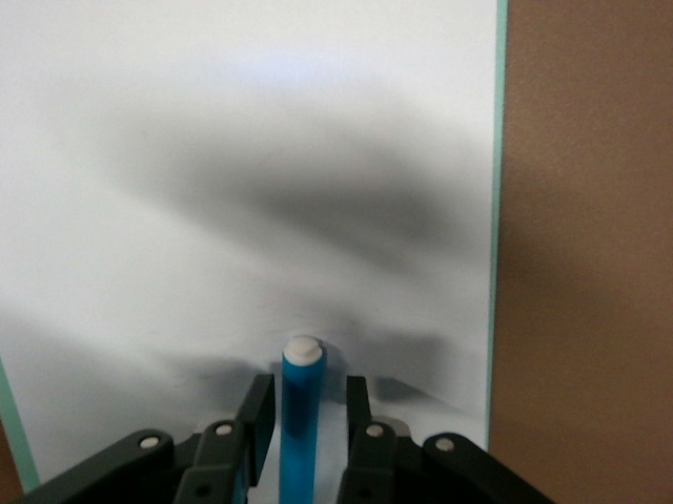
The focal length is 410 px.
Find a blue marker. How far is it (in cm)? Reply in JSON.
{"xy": [302, 354], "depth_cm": 15.7}
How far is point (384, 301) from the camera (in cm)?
16.0
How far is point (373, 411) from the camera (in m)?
0.17
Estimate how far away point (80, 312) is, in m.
0.17
